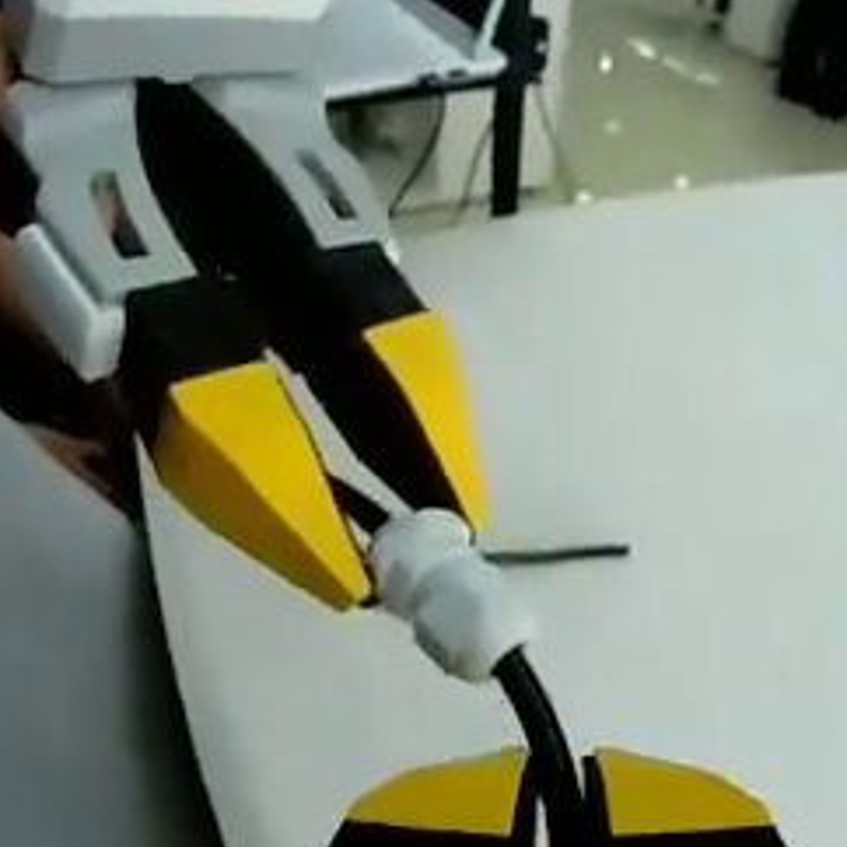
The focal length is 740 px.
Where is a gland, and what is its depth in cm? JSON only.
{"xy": [442, 586], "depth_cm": 11.4}
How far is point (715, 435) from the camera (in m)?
0.472
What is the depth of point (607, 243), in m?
0.641
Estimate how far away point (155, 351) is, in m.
0.116
